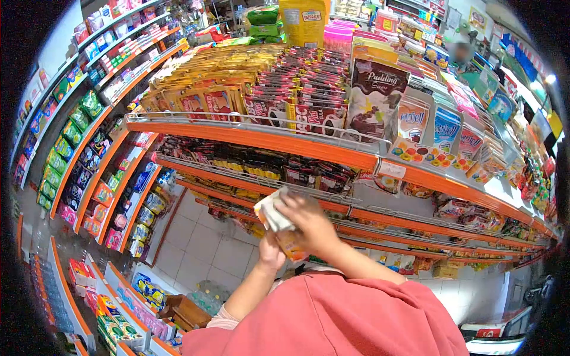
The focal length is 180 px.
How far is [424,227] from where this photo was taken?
1.848 feet

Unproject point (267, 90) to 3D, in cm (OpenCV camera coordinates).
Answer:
(-4.3, -18.4, 32.7)

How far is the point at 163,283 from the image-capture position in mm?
1170

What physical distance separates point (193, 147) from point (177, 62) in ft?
1.244

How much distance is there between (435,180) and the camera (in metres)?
0.308

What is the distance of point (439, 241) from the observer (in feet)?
2.101

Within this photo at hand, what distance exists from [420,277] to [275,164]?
1507 mm

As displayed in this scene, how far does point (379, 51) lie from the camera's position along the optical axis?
0.266 m

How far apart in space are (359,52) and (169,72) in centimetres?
63.1

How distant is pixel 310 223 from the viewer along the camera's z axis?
0.347 m

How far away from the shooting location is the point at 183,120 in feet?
1.344

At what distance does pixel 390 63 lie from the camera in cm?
22.2

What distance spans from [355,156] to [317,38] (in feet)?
1.514

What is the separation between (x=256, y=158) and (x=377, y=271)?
0.454 meters

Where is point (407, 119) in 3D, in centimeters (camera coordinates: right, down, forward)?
(23.8, -13.0, 29.7)

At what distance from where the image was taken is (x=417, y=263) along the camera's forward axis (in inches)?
42.14

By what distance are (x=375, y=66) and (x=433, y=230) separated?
26.72 inches

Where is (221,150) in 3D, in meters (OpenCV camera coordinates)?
(-0.223, -0.108, 0.565)
